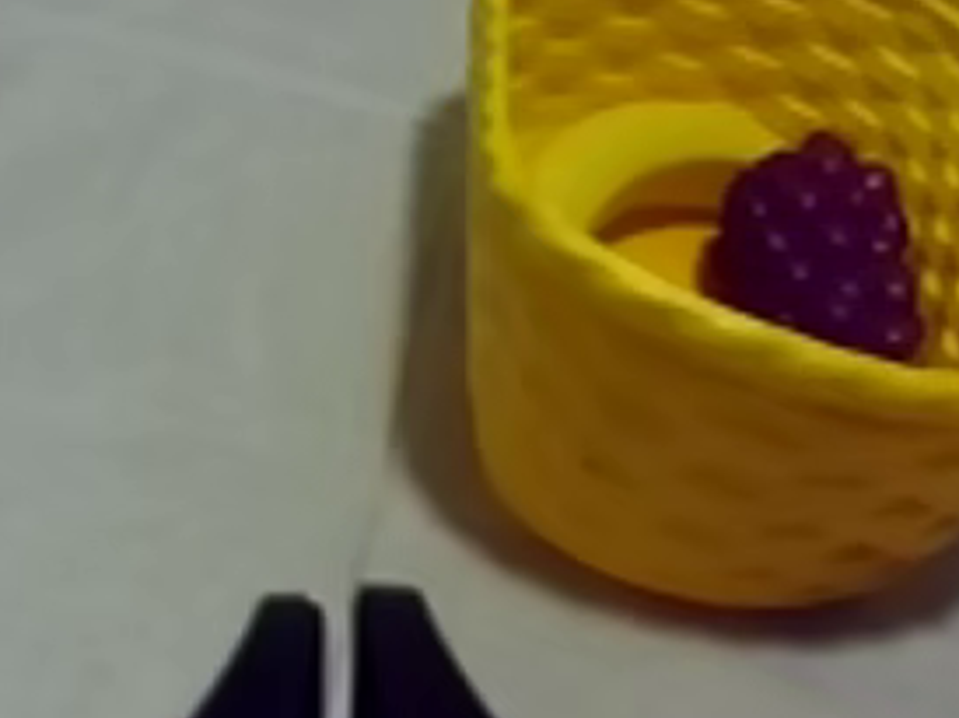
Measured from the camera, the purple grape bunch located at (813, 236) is 38.2 cm away.
